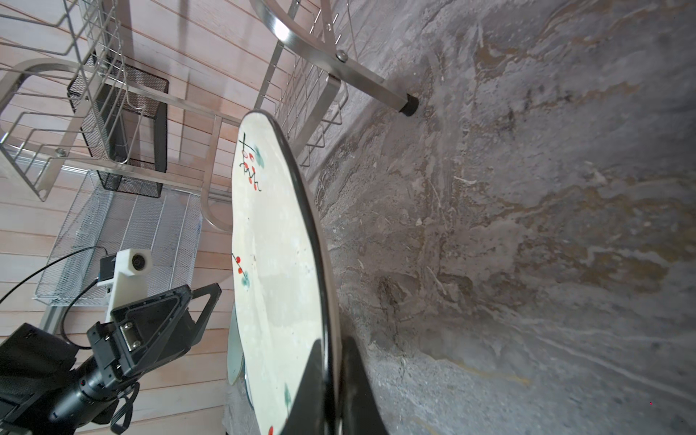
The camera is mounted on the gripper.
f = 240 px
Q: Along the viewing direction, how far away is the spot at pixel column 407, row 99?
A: The depth is 0.218 m.
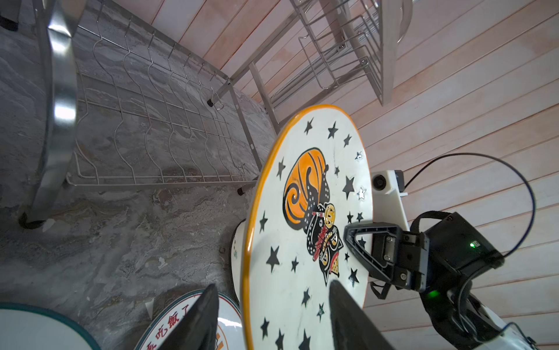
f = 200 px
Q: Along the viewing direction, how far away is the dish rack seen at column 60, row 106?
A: The depth is 0.115 m.
